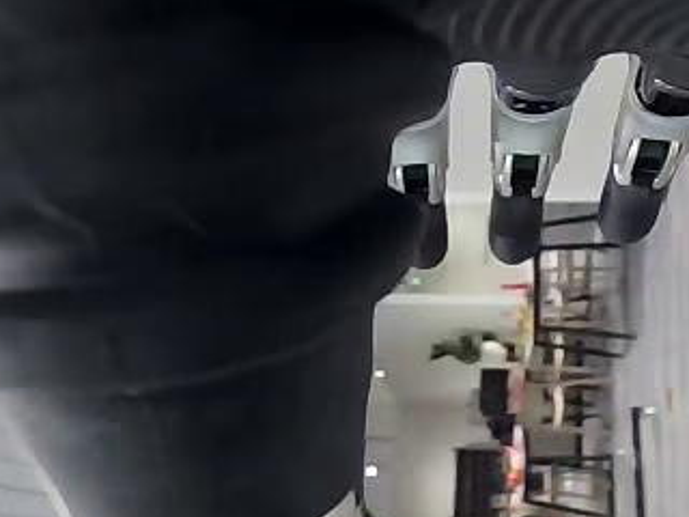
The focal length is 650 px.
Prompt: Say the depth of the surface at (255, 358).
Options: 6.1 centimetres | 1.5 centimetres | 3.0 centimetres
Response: 6.1 centimetres

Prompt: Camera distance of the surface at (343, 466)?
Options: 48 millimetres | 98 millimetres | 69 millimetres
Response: 69 millimetres

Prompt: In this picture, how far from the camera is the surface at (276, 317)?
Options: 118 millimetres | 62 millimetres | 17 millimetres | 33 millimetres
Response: 62 millimetres

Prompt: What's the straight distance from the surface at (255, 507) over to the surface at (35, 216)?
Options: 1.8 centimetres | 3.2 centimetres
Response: 3.2 centimetres

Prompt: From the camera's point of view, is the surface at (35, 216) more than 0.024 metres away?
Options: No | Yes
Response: Yes

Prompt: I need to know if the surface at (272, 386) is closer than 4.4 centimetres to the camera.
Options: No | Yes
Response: No

